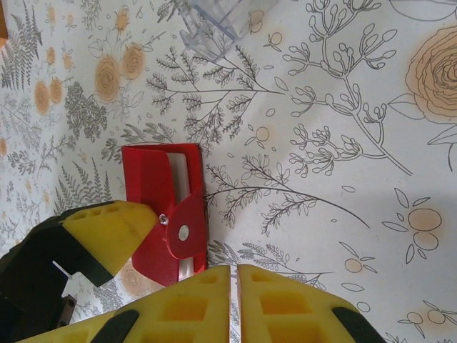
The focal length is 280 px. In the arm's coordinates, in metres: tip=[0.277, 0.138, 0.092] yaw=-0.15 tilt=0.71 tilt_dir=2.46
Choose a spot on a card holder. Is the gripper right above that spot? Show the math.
Card holder: pixel (144, 186)
Spot straight below the gripper: (317, 221)
Offset right in the picture ≈ -0.123 m
Offset up in the picture ≈ 0.014 m
Picture right, in the arm's axes = (cos(yaw), sin(yaw)) = (cos(-0.15), sin(-0.15)) = (0.989, -0.149)
Picture up, in the arm's axes = (-sin(yaw), cos(yaw)) = (0.149, 0.989)
Move = offset right × picture right + offset up × picture up = -0.123 × (0.989, -0.149) + 0.014 × (0.149, 0.989) = (-0.120, 0.032) m
New position = tip + move = (0.277, 0.138) + (-0.120, 0.032) = (0.157, 0.170) m
Distance to move = √((-0.120)² + 0.032²) = 0.124 m
Lined up (within 0.02 m)? 0.124 ≥ 0.02, so no
